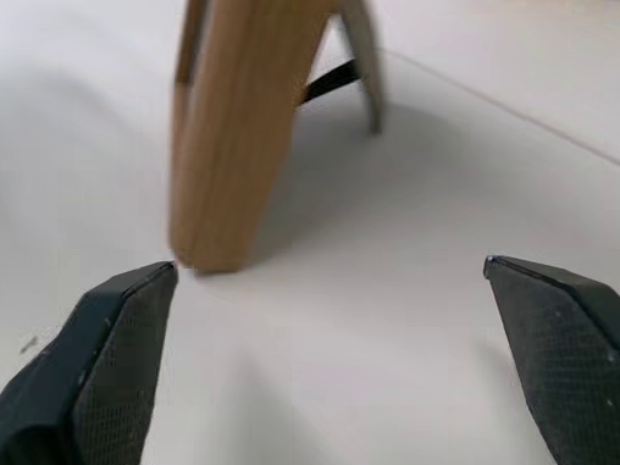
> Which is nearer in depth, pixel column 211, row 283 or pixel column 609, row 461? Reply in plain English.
Weighing pixel column 211, row 283 against pixel column 609, row 461 for camera distance, the nearer is pixel column 609, row 461.
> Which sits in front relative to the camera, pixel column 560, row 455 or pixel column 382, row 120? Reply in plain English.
Of pixel column 560, row 455 and pixel column 382, row 120, nearest the camera position is pixel column 560, row 455.
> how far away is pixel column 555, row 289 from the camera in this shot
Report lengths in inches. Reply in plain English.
From the look of it, pixel column 555, row 289 is 3.1 inches from the camera.
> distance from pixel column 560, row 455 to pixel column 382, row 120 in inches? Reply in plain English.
Taking depth into account, pixel column 560, row 455 and pixel column 382, row 120 are 6.5 inches apart.
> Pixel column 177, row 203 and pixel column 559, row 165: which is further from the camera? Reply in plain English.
Seen from the camera, of pixel column 177, row 203 and pixel column 559, row 165 the further one is pixel column 559, row 165.
